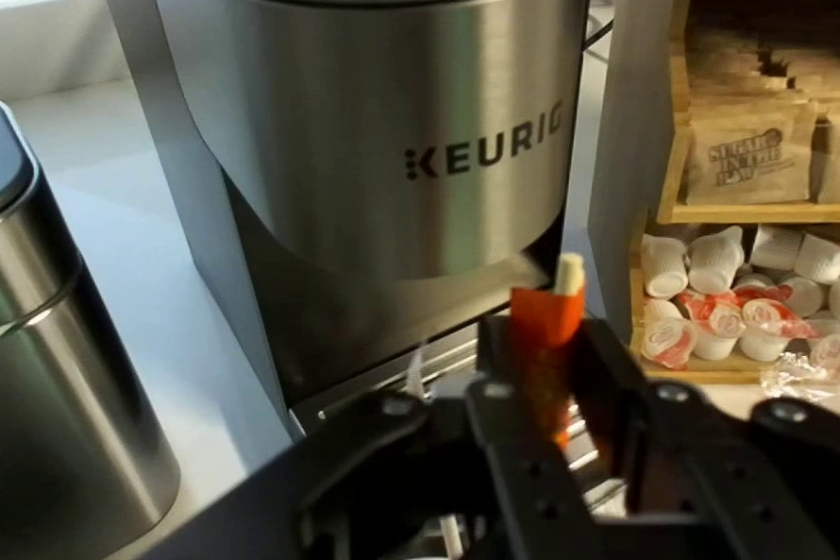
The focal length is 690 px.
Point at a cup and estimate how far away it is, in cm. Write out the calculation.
Location: (663, 249)
Edges: (662, 237), (667, 298)
Apparent size = √((667 − 662)² + (298 − 237)²) = 61 px
True size ≈ 4.1 cm
Depth = focal length × true size ÷ apparent size = 690 × 4.1 ÷ 61 = 46.4 cm
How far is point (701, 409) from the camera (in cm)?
12.3
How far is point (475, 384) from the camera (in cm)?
12.9
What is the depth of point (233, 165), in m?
0.268
